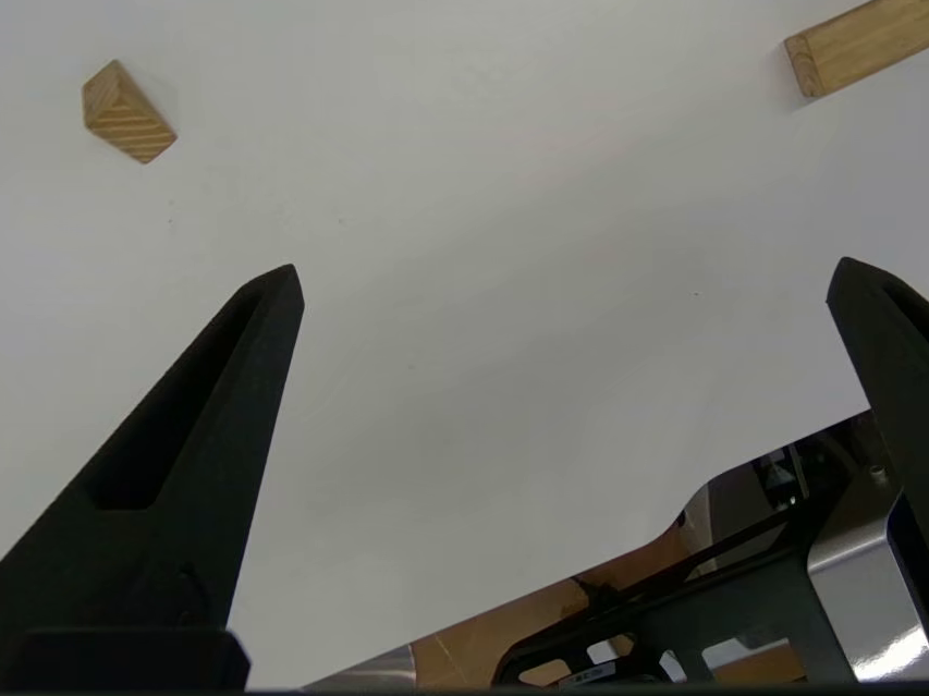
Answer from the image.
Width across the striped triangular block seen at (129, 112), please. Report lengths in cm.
3.2 centimeters
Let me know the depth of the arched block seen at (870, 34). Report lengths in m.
0.307 meters
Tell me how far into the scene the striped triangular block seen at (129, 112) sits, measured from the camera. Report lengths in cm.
34.5 centimeters
